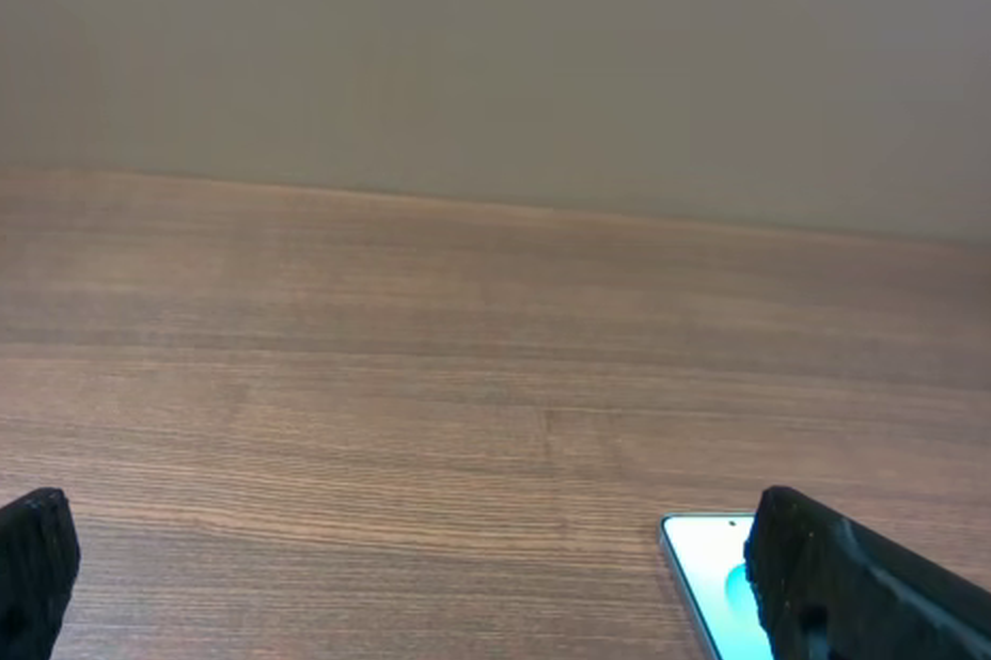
**Question:** distance gripper fingertips→the phone? (in cm) Reply in plain English.
**Answer:** Approximately 27.0 cm.

